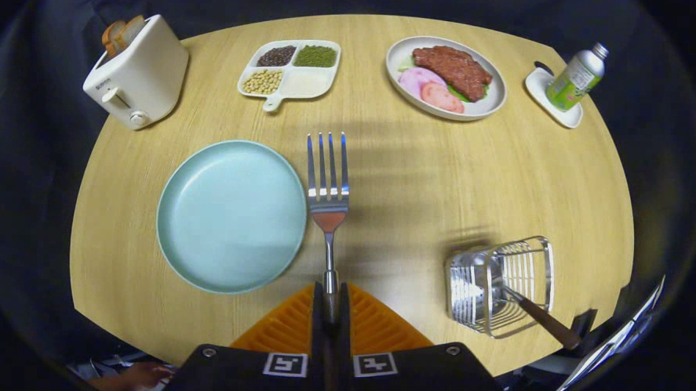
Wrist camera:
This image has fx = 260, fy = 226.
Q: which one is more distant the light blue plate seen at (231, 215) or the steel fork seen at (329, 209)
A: The light blue plate
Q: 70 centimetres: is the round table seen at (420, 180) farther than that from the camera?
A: Nope
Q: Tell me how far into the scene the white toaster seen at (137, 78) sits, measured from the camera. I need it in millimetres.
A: 245 millimetres
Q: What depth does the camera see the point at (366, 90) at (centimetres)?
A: 35.7 centimetres
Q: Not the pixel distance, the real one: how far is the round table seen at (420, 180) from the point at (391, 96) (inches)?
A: 6.0 inches
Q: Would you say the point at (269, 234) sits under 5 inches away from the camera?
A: Nope
